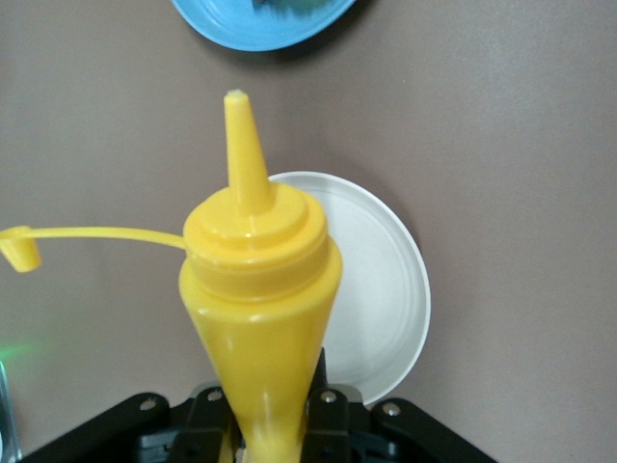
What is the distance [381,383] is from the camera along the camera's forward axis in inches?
11.81

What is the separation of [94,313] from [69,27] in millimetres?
299

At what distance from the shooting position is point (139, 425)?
10.2 centimetres

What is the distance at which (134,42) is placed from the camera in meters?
0.34

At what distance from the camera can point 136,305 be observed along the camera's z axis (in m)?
0.40

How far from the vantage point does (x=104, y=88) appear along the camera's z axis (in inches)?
14.20

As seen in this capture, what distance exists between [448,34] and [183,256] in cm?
29.8

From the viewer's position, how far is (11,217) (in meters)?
0.44

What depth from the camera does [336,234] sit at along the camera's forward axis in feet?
0.99

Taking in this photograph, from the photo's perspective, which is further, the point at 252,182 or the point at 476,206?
the point at 476,206

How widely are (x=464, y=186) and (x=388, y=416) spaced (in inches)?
8.18

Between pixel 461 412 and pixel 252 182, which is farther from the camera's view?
pixel 461 412

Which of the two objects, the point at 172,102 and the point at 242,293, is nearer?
the point at 242,293

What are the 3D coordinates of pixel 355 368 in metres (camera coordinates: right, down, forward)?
(0.038, 0.116, 0.318)

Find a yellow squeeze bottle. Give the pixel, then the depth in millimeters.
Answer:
(260, 299), 87 millimeters

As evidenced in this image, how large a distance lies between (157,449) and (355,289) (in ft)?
0.72

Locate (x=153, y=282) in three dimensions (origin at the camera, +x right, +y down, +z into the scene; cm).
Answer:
(-16.2, 5.1, 38.4)

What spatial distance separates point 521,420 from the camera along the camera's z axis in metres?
0.29
